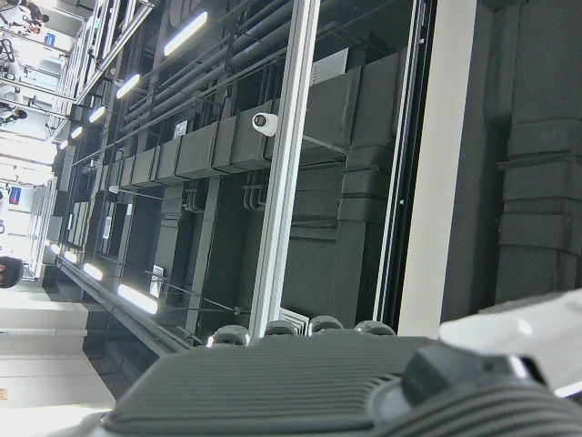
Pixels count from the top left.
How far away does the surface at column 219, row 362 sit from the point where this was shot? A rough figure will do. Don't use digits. Ten centimetres
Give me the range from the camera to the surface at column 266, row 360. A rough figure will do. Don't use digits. Ten centimetres
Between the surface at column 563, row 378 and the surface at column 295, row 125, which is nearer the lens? The surface at column 563, row 378
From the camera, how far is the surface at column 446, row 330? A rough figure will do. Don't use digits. Nine centimetres
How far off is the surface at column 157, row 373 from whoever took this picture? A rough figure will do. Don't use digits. Ten centimetres
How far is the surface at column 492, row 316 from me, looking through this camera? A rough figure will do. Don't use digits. Nine centimetres
